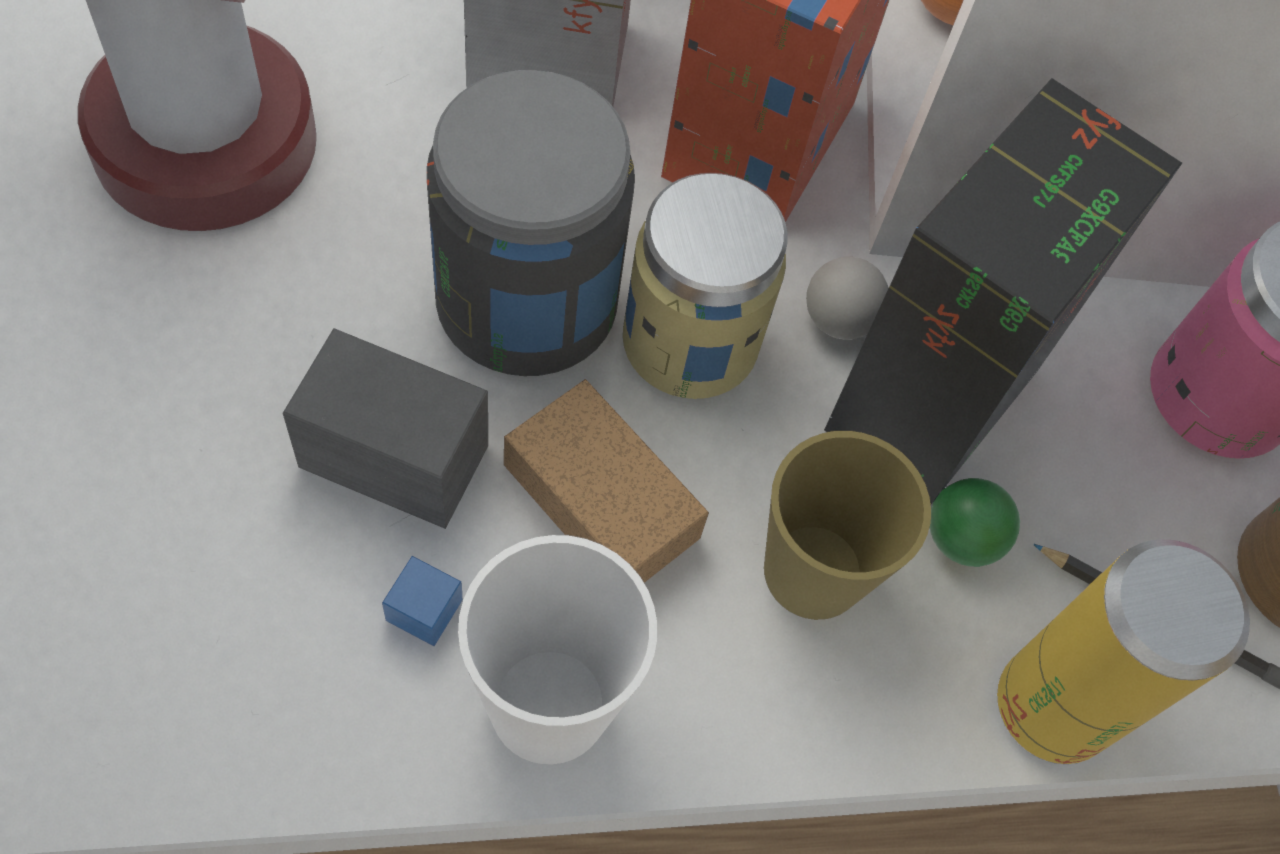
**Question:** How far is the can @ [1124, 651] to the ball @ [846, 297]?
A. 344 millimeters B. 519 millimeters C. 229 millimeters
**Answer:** C

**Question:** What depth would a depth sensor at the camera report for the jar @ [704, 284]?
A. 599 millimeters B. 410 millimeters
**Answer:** A

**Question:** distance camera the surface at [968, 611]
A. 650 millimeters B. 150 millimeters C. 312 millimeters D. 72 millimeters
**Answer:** A

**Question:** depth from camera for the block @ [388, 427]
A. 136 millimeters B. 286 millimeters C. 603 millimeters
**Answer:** C

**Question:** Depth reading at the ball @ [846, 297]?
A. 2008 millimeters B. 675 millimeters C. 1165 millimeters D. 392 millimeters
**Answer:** B

